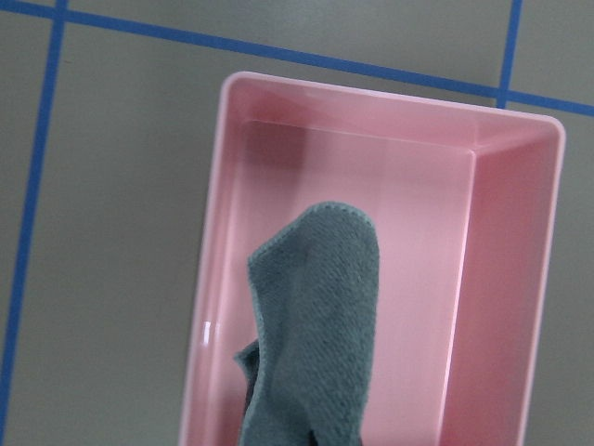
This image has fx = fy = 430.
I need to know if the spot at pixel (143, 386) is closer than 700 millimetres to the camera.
Yep

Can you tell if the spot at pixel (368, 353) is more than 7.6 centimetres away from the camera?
Yep

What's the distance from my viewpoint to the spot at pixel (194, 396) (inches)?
About 11.6 inches.

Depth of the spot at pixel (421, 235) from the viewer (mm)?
404 millimetres.

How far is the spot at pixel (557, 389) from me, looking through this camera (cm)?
43.3 centimetres.

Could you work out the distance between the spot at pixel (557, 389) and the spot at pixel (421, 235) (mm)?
approx 217 millimetres

